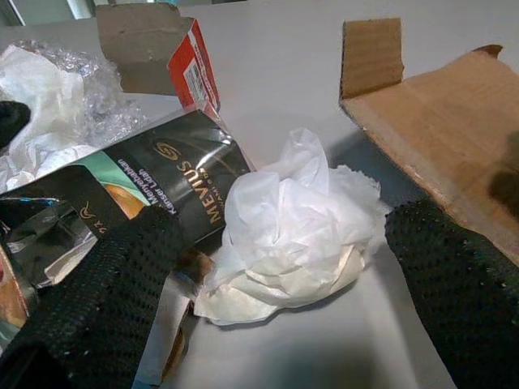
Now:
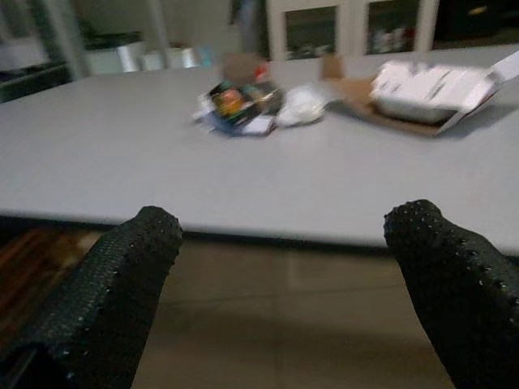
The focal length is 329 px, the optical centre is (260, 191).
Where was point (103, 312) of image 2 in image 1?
on the gripper
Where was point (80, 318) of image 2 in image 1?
on the gripper
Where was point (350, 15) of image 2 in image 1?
out of view
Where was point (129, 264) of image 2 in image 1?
on the gripper
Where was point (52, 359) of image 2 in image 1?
on the gripper
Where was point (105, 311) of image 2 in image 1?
on the gripper
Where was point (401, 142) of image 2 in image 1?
out of view
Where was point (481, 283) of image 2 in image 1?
on the gripper
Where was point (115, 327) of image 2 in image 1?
on the gripper
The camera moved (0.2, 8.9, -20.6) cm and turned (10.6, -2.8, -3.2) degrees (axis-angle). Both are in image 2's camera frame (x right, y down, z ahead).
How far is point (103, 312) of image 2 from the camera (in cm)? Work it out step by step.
In image 1: it moves with the camera, so can't triangulate
Depth by eye ≈ 5.8 cm
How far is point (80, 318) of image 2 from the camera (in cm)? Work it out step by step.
In image 1: it moves with the camera, so can't triangulate
Depth by eye ≈ 5.5 cm
